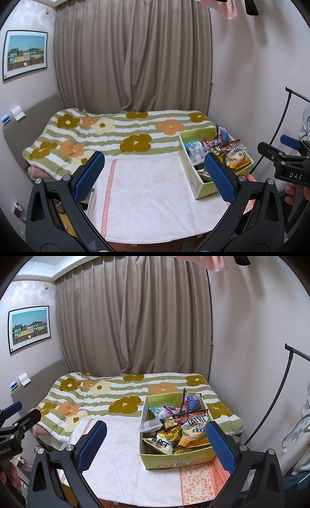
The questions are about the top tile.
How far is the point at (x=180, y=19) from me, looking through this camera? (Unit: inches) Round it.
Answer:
Somewhere near 43 inches.
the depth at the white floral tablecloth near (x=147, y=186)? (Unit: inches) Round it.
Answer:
Somewhere near 17 inches.
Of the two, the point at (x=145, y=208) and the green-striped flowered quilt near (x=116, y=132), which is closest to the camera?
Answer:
Closer: the point at (x=145, y=208)
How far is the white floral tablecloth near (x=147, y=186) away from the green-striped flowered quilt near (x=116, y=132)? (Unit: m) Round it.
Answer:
It's about 0.79 metres.
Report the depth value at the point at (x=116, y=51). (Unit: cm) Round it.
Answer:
The camera is 127 centimetres from the point at (x=116, y=51).
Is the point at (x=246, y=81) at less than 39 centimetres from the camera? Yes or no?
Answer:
No.
